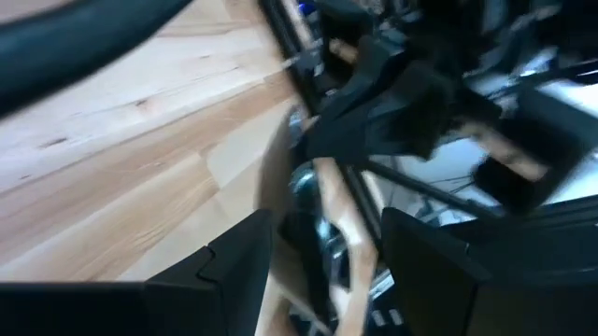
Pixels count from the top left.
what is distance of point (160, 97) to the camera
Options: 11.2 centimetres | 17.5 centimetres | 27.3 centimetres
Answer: 27.3 centimetres
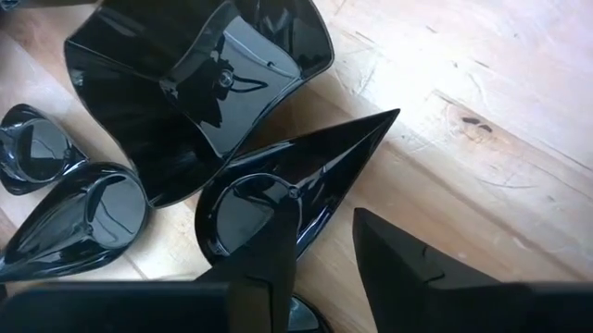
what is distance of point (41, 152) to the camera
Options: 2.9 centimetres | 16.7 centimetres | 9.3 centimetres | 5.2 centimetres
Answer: 16.7 centimetres
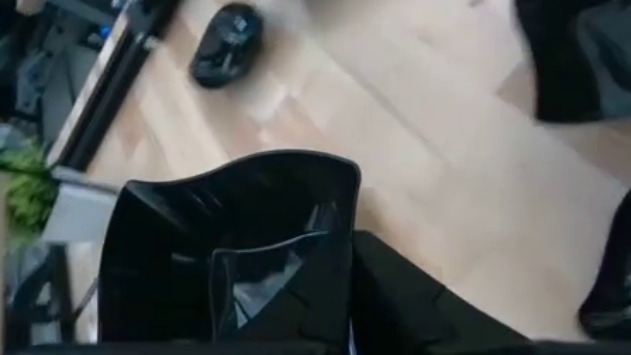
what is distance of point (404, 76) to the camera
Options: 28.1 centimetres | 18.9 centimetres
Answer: 28.1 centimetres
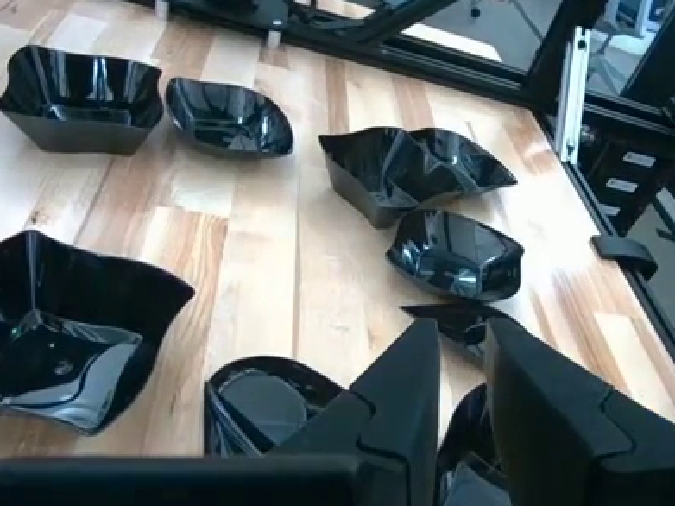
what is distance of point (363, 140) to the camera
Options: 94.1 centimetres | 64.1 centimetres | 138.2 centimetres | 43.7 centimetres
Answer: 43.7 centimetres
